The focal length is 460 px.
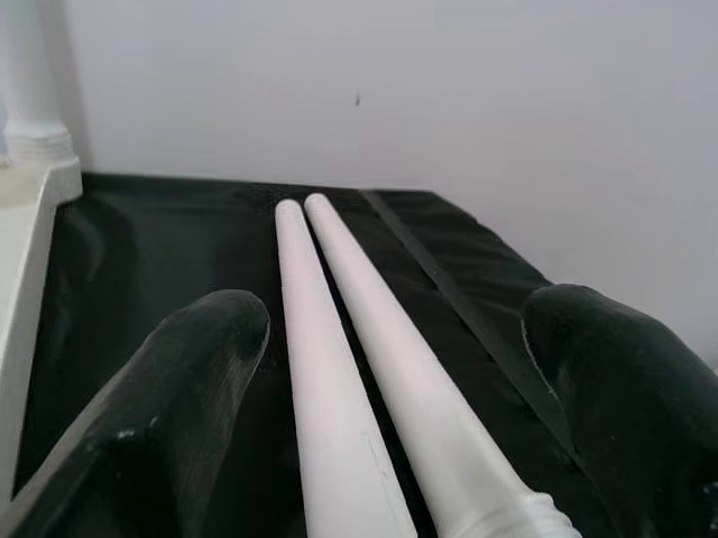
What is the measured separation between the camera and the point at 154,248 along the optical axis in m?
0.36

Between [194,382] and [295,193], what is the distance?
0.45 meters

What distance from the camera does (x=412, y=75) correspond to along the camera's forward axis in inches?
19.71

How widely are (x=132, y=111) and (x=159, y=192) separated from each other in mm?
82

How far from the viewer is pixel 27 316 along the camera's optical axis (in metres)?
0.24

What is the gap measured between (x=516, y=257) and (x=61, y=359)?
1.169 feet

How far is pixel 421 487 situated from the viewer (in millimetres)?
167

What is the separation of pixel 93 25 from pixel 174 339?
460mm

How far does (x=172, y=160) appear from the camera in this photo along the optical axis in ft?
1.57

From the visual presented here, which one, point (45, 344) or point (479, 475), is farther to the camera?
point (45, 344)

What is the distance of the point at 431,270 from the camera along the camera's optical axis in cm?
37.3

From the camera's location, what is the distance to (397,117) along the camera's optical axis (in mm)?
517

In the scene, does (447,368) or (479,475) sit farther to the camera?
(447,368)

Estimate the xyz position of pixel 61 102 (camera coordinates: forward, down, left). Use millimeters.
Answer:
(428, -155, 281)

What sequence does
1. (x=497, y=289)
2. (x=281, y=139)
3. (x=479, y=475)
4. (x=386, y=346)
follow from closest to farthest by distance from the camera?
1. (x=479, y=475)
2. (x=386, y=346)
3. (x=497, y=289)
4. (x=281, y=139)

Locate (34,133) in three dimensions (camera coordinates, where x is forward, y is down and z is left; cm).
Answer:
(42.0, -12.2, 30.0)

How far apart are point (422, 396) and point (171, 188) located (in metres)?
0.38

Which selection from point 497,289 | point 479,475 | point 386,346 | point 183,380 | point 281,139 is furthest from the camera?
point 281,139

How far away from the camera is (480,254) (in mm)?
418

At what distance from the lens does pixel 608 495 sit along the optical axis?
72 millimetres

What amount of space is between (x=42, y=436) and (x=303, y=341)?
4.56 inches

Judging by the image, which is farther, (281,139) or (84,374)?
(281,139)

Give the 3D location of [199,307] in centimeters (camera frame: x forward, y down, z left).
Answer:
(8.2, 0.8, 2.9)
